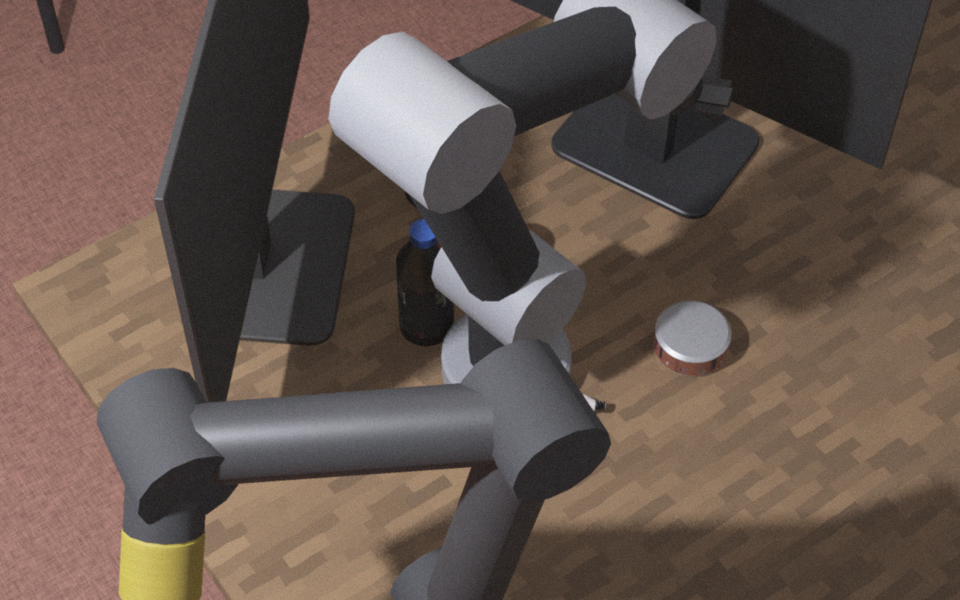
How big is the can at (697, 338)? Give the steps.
True size ~ 8.3 cm
Edges: (655, 331), (729, 345)
Apparent size = sqrt((729 - 655)**2 + (345 - 331)**2) = 75 px
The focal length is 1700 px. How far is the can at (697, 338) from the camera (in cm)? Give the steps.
Distance from the camera = focal length * true size / apparent size = 1700 * 8.3 / 75 = 188.1 cm
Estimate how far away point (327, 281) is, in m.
1.96
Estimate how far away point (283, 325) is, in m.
1.92
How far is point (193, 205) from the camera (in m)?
1.52
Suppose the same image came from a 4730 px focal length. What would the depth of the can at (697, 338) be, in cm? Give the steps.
Distance from the camera = focal length * true size / apparent size = 4730 * 8.3 / 75 = 523.5 cm
